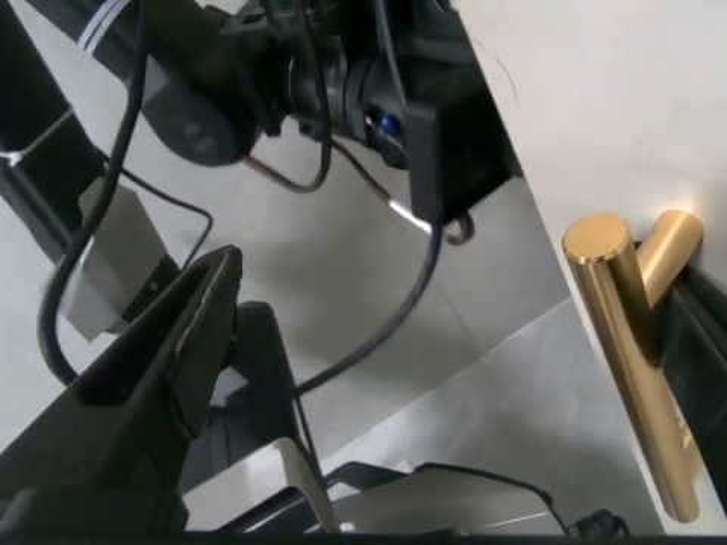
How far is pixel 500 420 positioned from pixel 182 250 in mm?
571

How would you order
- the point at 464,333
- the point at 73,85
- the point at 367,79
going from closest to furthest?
the point at 367,79, the point at 73,85, the point at 464,333

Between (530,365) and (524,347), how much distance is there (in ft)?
0.116

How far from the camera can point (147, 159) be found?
0.570 m

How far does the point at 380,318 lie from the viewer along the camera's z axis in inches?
29.72

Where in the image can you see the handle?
(642, 364)

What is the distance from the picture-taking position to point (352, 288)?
71.2 cm

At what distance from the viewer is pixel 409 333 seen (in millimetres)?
782

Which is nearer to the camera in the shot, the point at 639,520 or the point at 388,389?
the point at 639,520

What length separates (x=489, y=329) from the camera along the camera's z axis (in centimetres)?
79.9

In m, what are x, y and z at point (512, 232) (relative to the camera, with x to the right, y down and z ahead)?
(0.215, -0.057, 0.695)

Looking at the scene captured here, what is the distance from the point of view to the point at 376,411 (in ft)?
2.873

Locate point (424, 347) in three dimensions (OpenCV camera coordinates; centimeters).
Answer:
(10.1, 12.2, 80.0)

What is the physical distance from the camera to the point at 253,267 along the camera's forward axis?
0.670 meters

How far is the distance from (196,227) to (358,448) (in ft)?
1.766

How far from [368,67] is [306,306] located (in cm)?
51.7

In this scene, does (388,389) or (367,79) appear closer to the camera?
(367,79)

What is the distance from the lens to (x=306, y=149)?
61.6 centimetres
